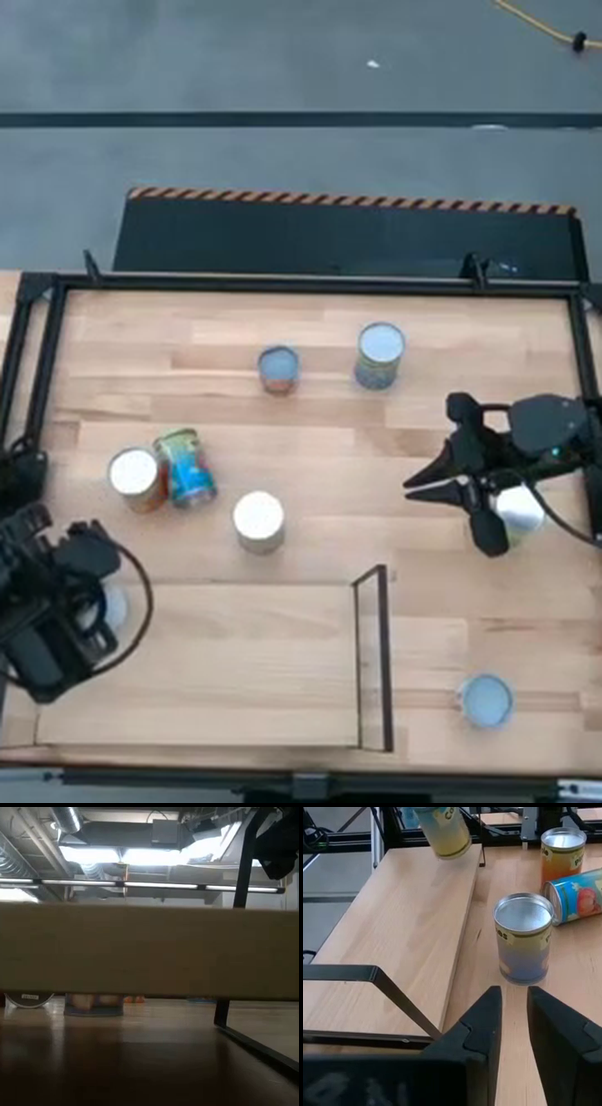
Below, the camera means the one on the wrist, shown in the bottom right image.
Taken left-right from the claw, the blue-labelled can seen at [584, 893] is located 12.0 centimeters to the right.
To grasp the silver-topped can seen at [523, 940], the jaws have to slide right.
